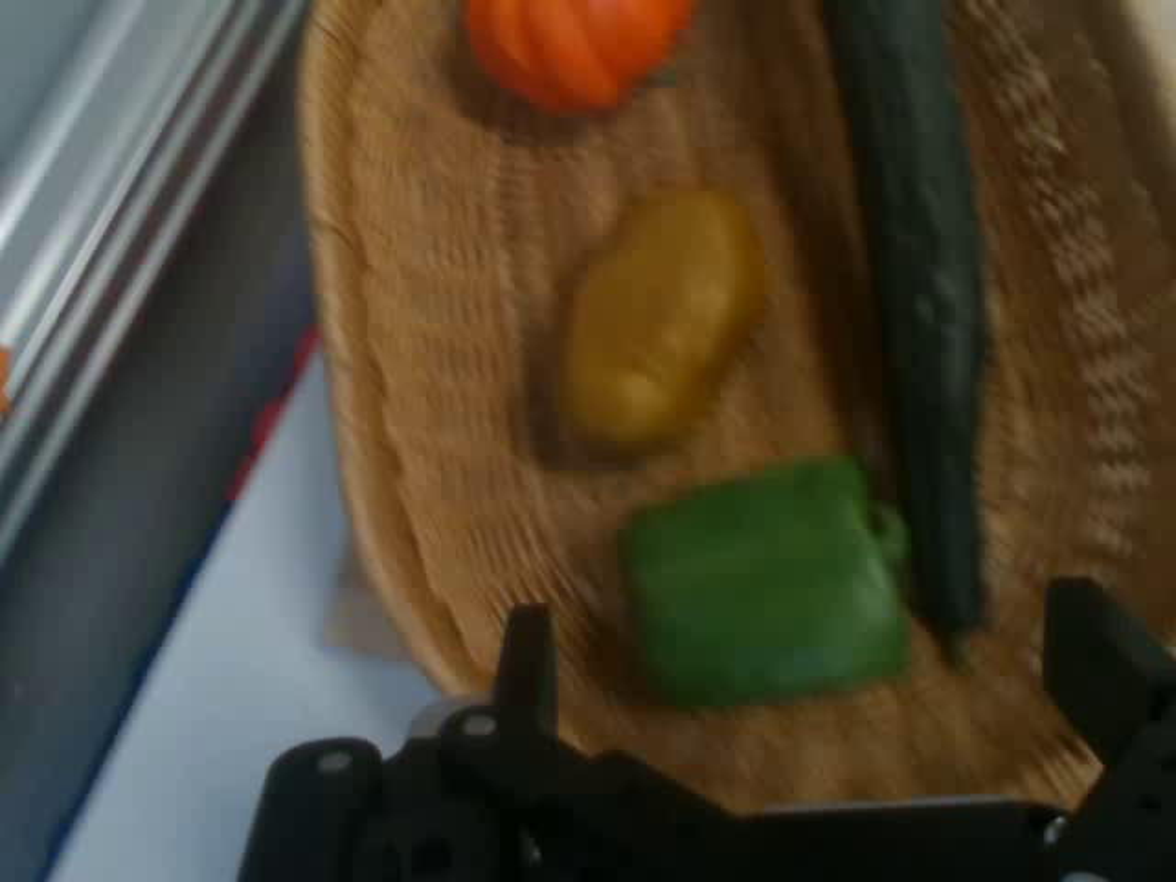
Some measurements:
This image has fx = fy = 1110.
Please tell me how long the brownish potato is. Probably 8.8 cm.
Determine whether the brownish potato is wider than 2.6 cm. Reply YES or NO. YES.
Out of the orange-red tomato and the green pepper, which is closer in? The green pepper is in front.
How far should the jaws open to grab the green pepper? Probably around 8.0 cm.
